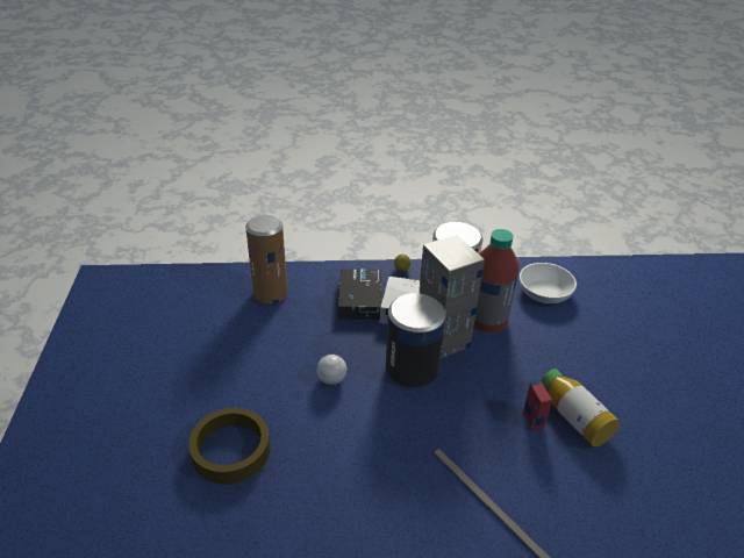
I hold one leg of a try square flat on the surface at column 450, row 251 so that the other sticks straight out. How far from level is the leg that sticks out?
90°
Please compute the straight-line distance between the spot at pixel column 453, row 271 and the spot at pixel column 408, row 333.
97 millimeters
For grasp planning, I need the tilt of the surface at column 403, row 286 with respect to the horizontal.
0°
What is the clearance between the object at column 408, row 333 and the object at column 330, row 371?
55 millimeters
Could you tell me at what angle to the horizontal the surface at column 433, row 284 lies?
90°
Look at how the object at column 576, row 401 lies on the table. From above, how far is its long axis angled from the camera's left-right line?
61°
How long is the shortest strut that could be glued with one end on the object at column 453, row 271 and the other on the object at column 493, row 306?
28 millimeters
